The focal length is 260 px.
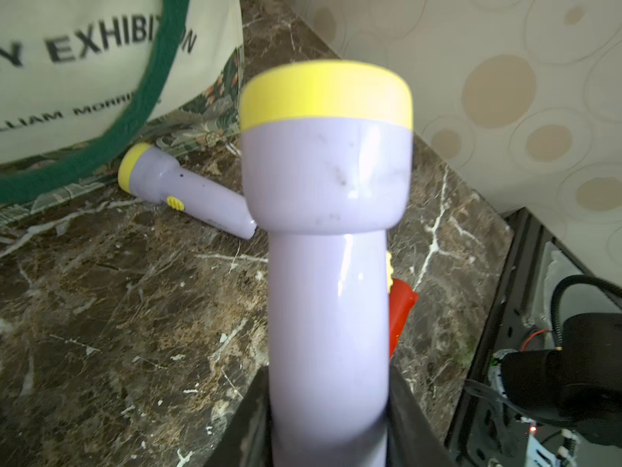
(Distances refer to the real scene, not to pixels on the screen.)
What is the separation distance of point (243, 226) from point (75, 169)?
0.406 feet

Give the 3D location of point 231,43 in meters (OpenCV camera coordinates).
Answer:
(-0.071, -0.162, 0.241)

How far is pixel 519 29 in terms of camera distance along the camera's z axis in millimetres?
354

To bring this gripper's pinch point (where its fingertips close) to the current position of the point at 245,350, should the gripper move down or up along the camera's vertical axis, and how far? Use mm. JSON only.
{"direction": "down", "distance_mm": 47}

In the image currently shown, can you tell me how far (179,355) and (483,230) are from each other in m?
0.439

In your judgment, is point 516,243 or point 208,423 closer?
point 208,423

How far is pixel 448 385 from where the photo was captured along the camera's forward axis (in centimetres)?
28.1

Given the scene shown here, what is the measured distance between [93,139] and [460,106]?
0.517m

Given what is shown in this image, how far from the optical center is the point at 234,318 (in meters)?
0.243

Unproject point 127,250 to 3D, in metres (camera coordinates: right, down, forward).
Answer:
(-0.161, 0.014, 0.239)

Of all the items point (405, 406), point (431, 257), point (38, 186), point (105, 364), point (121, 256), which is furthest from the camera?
point (431, 257)

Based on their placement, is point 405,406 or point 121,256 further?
point 121,256

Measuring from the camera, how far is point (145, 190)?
23.7cm

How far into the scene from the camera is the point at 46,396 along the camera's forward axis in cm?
18.8

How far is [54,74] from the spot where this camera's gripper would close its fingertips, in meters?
0.170

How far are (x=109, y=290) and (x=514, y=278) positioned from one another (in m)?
0.502

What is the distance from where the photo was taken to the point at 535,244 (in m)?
0.433

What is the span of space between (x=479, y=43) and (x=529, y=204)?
0.278 m

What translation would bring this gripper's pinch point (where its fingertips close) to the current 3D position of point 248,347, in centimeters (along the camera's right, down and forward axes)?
(-6.0, 4.5, 14.1)

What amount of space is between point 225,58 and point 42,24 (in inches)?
6.17

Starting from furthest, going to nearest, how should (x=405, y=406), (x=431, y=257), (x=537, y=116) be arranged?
(x=537, y=116) → (x=431, y=257) → (x=405, y=406)

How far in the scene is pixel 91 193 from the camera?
0.818ft

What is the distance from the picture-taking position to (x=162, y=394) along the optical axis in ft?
0.677

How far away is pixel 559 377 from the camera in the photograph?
221mm

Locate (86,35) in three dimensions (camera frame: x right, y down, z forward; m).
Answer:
(-0.097, -0.081, 0.119)

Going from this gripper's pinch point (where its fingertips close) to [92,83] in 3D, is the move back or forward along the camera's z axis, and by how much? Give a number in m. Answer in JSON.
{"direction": "forward", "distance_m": 0.043}

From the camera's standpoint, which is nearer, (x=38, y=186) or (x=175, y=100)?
(x=38, y=186)
